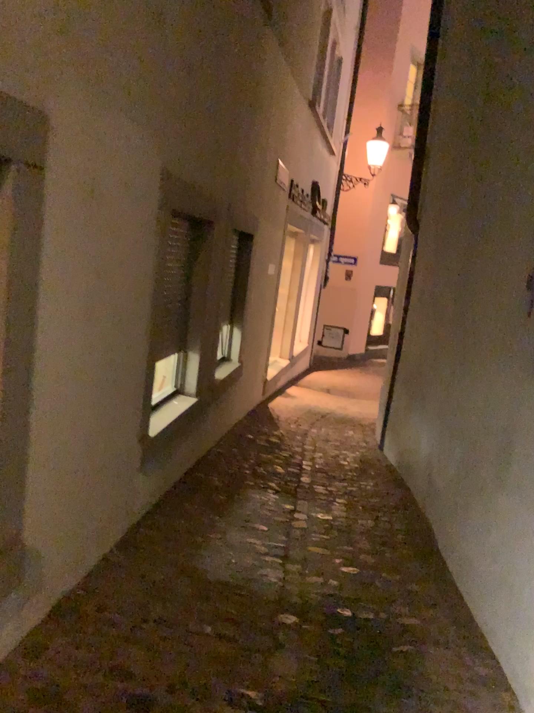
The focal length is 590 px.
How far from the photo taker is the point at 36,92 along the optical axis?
1638 mm

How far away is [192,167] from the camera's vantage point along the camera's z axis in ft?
10.4

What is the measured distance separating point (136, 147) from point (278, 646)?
6.63ft

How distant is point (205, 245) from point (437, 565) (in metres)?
2.34

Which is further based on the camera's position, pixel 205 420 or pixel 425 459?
pixel 205 420

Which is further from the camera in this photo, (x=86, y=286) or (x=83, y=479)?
(x=83, y=479)

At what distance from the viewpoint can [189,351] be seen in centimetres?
386

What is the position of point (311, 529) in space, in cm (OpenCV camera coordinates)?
(26, 102, 334)

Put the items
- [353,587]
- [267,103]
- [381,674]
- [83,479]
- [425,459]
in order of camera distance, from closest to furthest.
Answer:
1. [381,674]
2. [83,479]
3. [353,587]
4. [425,459]
5. [267,103]

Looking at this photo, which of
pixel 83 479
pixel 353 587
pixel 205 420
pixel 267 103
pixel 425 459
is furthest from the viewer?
pixel 267 103

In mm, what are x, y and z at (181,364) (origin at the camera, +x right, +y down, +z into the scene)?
(-543, 103, 3758)

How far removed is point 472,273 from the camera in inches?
132

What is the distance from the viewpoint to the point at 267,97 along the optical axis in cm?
486

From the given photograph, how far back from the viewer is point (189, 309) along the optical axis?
3758 millimetres

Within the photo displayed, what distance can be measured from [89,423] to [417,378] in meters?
2.92

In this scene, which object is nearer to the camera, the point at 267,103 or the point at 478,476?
the point at 478,476

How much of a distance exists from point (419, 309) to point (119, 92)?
3132 mm

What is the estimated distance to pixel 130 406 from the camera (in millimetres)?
2793

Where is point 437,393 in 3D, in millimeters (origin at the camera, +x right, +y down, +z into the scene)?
(1132, 292, 3910)

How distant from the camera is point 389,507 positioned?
3.83 metres

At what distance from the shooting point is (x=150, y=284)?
2.82 meters

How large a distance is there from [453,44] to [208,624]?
4.04 m

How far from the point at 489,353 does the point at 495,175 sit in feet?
3.44
